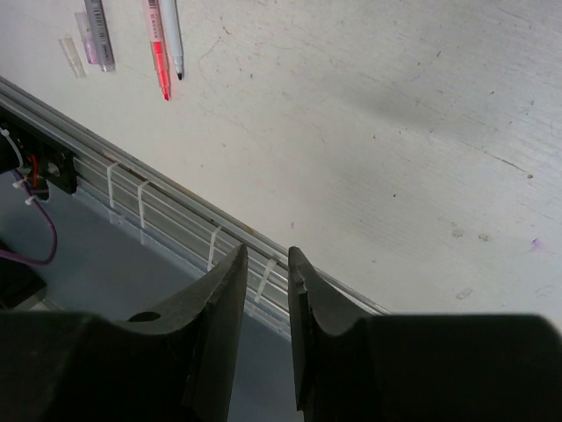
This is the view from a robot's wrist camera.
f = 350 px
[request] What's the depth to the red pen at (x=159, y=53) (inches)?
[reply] 10.3 in
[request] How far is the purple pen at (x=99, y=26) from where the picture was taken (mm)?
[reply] 276 mm
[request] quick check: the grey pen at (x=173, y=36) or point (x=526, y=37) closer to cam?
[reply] point (x=526, y=37)
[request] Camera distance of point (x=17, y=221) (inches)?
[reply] 24.4 in
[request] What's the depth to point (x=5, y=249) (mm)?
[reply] 722 mm
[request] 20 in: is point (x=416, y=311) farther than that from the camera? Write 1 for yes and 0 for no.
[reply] 0
